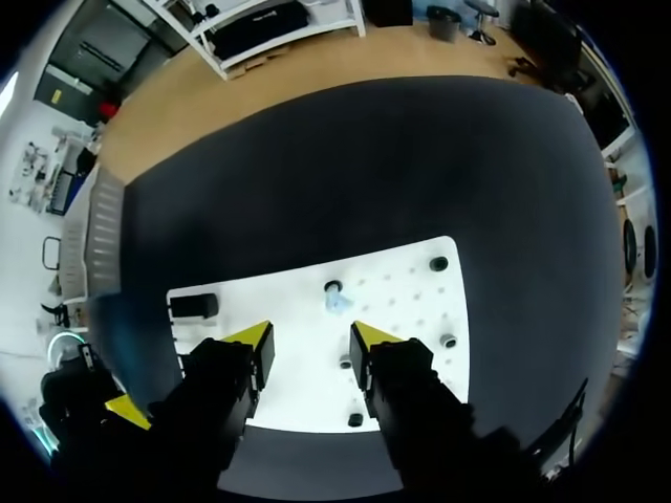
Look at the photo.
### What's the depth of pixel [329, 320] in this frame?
17 cm

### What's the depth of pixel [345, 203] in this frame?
18 cm

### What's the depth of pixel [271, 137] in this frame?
21 cm

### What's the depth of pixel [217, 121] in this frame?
126 cm

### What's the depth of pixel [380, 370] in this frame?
7 cm

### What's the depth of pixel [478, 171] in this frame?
16 cm

